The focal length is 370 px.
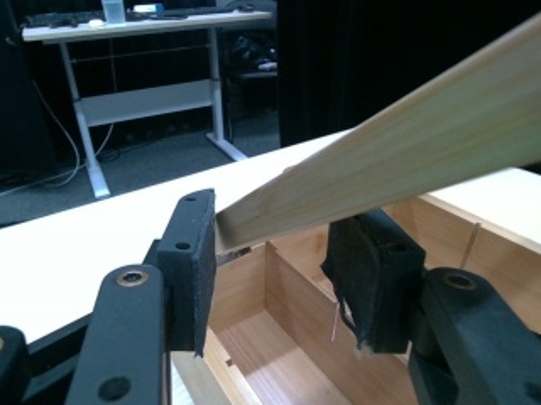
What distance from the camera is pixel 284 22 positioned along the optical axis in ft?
4.82

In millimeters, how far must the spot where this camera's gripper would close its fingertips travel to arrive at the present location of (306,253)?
179

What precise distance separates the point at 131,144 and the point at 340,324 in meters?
2.27

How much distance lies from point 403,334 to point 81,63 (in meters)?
1.99

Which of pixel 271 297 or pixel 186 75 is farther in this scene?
pixel 186 75

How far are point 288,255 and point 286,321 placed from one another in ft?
0.16

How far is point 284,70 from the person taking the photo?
1.57 metres

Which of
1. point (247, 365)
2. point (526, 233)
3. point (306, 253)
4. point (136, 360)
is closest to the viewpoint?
point (136, 360)

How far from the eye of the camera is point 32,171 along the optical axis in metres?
1.75

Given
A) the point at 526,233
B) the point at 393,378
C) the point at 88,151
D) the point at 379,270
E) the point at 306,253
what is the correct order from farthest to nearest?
the point at 88,151, the point at 526,233, the point at 306,253, the point at 393,378, the point at 379,270

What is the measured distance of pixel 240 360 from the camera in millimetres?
255

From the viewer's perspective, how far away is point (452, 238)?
0.957ft

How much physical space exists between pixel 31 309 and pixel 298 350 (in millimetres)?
224

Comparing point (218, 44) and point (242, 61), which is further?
point (242, 61)

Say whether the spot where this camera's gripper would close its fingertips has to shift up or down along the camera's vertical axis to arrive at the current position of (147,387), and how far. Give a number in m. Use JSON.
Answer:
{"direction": "down", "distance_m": 0.016}

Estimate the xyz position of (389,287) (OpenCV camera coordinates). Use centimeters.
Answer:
(2.4, 1.8, 7.7)

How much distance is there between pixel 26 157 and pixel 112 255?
1707mm

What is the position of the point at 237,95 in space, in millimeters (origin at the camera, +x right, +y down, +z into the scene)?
(-229, -735, 2503)

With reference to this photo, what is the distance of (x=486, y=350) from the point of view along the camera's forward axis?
5.6cm

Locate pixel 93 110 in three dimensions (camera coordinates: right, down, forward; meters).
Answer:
(-0.902, -0.471, 1.803)

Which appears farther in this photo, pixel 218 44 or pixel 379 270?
pixel 218 44

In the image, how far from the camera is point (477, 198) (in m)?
0.46

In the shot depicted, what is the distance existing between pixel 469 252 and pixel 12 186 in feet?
6.85

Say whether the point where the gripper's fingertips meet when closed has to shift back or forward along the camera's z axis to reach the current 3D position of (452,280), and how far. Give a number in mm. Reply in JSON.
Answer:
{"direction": "back", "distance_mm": 41}

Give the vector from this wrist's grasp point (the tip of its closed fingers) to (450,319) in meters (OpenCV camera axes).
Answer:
(0.029, 0.012, -0.052)

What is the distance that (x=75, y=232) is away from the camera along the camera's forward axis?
1.287ft

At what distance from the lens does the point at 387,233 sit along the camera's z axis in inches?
3.23
